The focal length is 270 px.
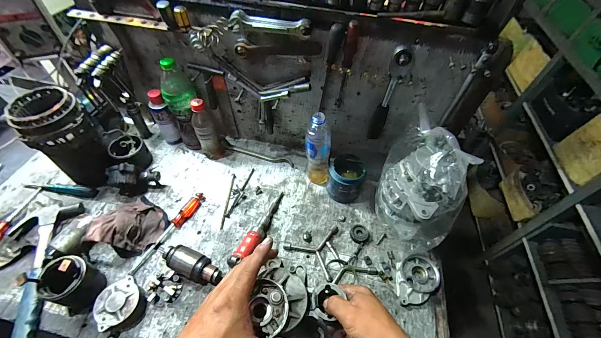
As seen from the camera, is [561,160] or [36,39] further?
[561,160]

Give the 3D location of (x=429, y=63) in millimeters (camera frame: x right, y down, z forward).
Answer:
(261, -213, 545)

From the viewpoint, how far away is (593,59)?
1006mm

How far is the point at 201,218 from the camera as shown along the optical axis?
2.220ft

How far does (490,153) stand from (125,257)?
1.79 m

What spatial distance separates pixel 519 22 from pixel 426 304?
5.522ft

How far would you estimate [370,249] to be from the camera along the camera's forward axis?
2.114 ft

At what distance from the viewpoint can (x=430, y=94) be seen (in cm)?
59.8

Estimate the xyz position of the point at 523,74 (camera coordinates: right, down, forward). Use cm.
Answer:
(113.7, -48.1, 137.8)

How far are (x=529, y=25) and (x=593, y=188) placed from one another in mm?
955

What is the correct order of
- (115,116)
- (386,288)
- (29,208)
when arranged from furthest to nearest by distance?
(115,116)
(29,208)
(386,288)

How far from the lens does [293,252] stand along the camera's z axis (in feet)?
2.06

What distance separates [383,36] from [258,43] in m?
0.26

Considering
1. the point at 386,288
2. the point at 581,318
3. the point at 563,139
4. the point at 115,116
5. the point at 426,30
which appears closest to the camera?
the point at 426,30

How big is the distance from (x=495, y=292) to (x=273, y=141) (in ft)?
4.50

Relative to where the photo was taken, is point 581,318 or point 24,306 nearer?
point 24,306

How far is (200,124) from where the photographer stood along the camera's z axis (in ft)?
2.27

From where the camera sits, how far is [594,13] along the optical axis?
104.8 cm

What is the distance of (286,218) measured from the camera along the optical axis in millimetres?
687

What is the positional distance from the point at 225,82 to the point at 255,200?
312mm

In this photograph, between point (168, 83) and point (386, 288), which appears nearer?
point (386, 288)

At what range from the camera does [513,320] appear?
1232 millimetres

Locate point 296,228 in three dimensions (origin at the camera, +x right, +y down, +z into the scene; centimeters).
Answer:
(-1.0, 14.7, 67.1)
